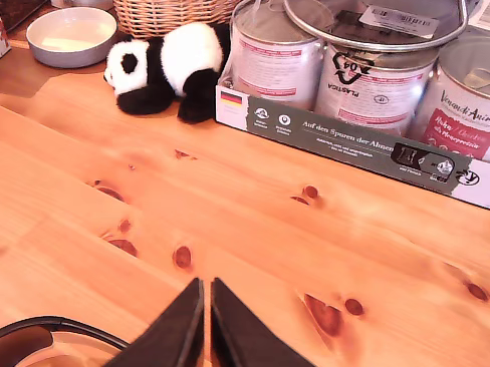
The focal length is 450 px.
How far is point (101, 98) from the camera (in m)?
0.58
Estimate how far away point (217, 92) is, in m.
0.51
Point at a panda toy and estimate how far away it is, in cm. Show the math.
Position in the image: (168, 63)
Edge pixels: (107, 59), (219, 75)
Apparent size = √((219 − 107)² + (75 − 59)²) = 113 px
Real size ≈ 14.2 cm
Distance from the camera = focal length × real size / apparent size = 450 × 14.2 / 113 = 56.5 cm
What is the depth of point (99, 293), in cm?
38.9
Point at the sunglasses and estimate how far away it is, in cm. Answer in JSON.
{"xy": [52, 321], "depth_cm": 36.6}
